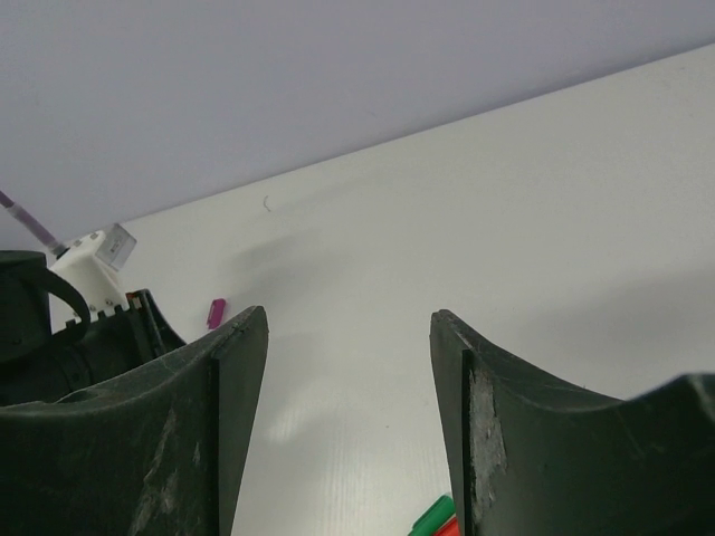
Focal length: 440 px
Question: Looking at the image, how far left or right of the fingertips is the magenta-capped pen? Answer in millimeters.
Answer: About 168 millimeters left, I think.

Question: How far forward, along the gripper's axis, is the magenta-capped pen from the tips of the jaws? Answer in millimeters.
Answer: Looks like 198 millimeters.

